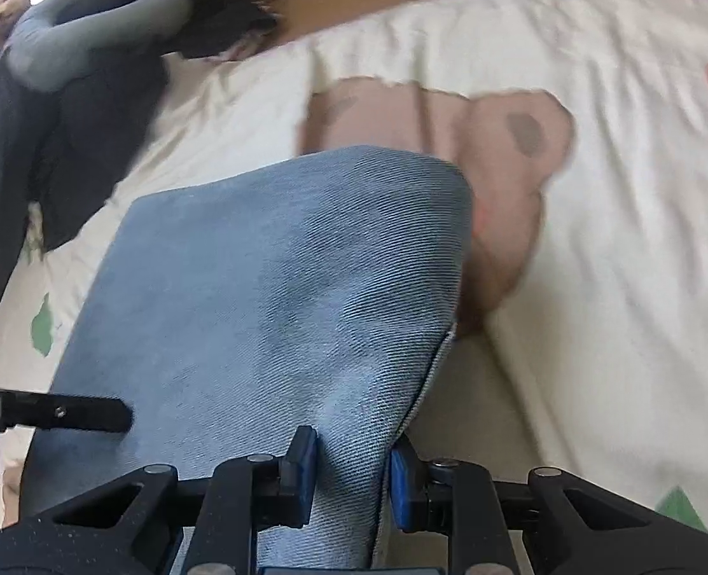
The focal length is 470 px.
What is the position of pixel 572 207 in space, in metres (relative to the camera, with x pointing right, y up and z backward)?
(0.107, 0.041, -0.215)

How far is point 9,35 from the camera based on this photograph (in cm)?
49.9

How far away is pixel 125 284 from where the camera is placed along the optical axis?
219mm

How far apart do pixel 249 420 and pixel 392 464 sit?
0.055m

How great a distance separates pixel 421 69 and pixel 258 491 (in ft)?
1.008

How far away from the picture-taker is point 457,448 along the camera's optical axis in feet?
0.628

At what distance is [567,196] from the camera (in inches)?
8.62

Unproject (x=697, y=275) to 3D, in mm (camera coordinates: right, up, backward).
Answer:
(150, 9, -169)

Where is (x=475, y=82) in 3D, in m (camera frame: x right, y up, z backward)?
(0.078, 0.135, -0.284)

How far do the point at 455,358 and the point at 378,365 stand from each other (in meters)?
0.100

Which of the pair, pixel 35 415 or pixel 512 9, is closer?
pixel 35 415

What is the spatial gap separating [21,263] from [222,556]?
706 millimetres

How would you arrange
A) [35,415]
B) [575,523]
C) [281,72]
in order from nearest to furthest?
[575,523] < [35,415] < [281,72]

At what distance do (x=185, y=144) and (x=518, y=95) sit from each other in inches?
12.24

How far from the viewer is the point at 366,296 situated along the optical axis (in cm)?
12.9

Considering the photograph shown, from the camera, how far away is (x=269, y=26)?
525 mm

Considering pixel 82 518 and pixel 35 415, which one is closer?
pixel 82 518

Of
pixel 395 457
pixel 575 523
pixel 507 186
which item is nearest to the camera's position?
pixel 575 523

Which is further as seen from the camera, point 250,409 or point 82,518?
point 250,409

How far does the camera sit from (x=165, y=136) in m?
0.443

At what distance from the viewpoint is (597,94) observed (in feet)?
0.766

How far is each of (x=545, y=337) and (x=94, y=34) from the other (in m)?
0.576

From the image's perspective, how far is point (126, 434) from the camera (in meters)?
0.192
